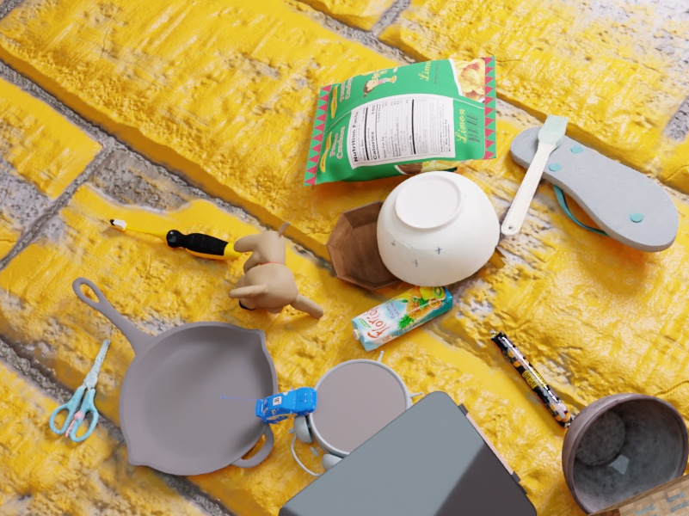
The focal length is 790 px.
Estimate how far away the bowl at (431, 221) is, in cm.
96.0
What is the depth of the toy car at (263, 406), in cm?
89.8
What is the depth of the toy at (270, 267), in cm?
98.3
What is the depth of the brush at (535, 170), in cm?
101.7
